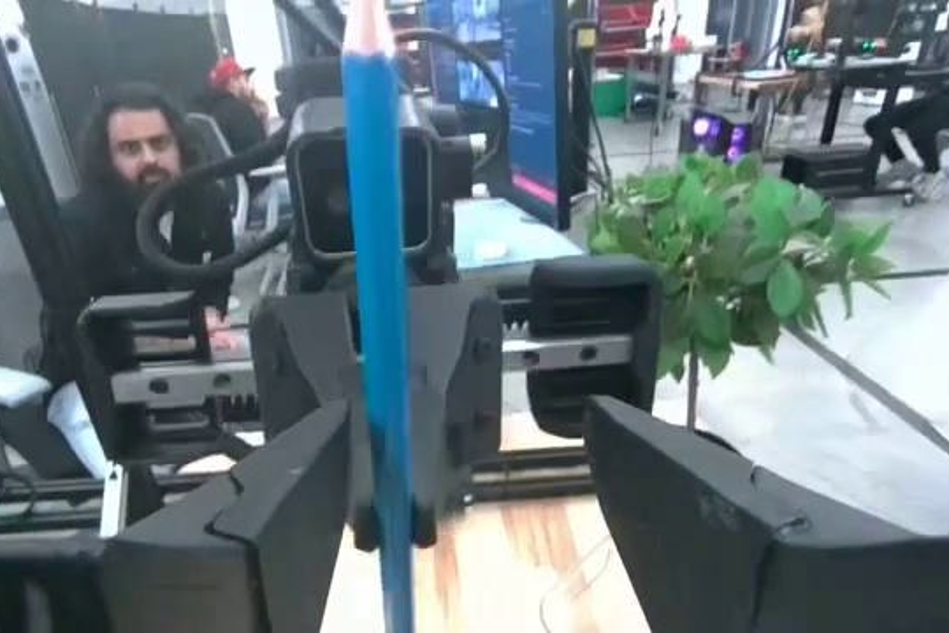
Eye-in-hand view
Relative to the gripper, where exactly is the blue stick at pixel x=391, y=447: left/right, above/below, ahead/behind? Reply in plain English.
0.6in to the left, 0.2in down and 0.2in back, relative to the hand.
